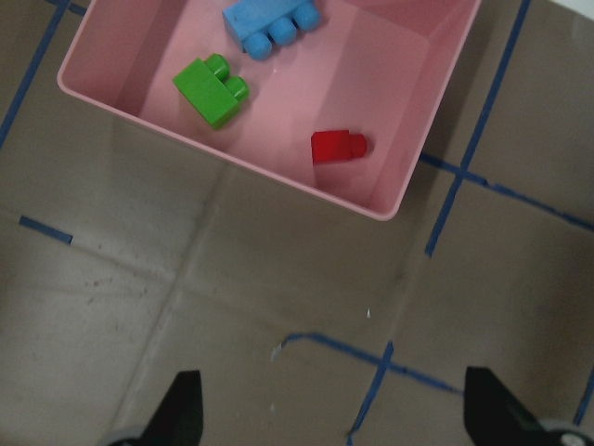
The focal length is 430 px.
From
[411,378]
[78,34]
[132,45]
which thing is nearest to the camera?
[78,34]

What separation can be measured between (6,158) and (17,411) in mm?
274

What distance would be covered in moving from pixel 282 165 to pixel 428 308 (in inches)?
9.14

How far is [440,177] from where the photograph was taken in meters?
0.494

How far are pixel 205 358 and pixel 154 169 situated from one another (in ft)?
0.709

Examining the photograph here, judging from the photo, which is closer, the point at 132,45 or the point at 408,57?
the point at 132,45

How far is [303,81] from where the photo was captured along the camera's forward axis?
48.6 cm

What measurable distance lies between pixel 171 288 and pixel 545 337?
0.431m

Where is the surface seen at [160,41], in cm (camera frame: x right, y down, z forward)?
(-15.8, -19.8, 47.6)

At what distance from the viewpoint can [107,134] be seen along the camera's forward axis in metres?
0.473

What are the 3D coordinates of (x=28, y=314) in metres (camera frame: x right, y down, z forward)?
(-0.297, 0.102, 0.463)

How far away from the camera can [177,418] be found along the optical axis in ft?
0.385

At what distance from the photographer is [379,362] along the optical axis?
1.590 ft

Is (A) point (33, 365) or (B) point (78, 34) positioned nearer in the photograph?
(B) point (78, 34)

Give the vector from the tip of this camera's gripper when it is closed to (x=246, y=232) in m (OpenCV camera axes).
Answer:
(-0.074, -0.046, 0.320)

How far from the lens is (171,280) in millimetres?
474

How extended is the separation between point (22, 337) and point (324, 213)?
355mm

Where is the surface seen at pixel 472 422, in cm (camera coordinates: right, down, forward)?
(5.5, 6.5, 13.8)

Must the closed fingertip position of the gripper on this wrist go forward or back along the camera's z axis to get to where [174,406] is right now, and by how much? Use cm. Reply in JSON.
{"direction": "back", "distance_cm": 3.9}

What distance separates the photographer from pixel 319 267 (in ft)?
1.587

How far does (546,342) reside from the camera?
49.6cm

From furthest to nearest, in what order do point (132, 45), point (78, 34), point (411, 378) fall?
point (411, 378) > point (132, 45) > point (78, 34)

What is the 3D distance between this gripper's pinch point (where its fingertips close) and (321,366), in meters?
0.338

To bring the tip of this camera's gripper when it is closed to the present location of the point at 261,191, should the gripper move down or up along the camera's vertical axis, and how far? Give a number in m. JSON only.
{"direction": "up", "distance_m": 0.092}

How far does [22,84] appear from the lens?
46.9cm

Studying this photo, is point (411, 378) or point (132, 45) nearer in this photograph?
point (132, 45)

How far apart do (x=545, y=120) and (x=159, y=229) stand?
0.462 metres
